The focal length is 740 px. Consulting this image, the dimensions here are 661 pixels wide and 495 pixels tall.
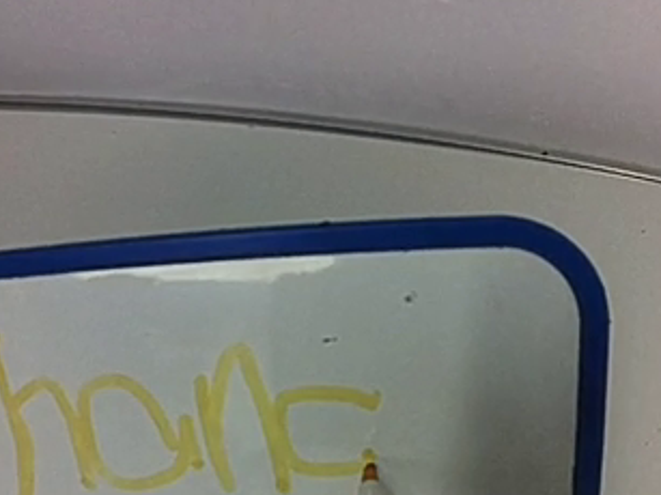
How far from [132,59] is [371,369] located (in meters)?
0.524

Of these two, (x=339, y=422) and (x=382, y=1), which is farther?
(x=382, y=1)

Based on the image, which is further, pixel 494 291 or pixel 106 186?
pixel 106 186

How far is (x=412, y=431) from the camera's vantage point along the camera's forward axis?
138 millimetres

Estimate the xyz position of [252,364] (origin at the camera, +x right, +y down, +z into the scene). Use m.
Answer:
(-0.015, 0.022, 0.141)

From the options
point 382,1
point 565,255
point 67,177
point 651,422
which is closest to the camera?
point 565,255

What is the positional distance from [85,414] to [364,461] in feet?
0.193

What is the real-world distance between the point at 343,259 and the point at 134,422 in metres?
0.055

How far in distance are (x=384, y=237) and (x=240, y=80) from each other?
0.462 metres

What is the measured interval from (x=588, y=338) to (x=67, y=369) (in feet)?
0.339

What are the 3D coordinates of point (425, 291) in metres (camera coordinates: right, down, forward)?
(0.017, 0.008, 0.134)

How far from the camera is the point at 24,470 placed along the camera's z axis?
5.90 inches

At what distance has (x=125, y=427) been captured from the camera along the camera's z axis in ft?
0.478

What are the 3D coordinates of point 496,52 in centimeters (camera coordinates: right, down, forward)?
(10.6, -12.9, 46.8)

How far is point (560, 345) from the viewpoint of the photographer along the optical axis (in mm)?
132

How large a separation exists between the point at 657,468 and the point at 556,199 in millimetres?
188

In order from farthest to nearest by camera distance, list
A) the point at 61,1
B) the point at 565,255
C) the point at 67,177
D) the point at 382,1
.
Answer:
the point at 61,1, the point at 67,177, the point at 382,1, the point at 565,255

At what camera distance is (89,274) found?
142 mm

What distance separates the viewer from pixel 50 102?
0.648m

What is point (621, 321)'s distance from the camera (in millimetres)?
355

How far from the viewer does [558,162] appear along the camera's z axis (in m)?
0.491

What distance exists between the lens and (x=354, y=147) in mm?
495

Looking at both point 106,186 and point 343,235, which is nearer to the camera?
point 343,235
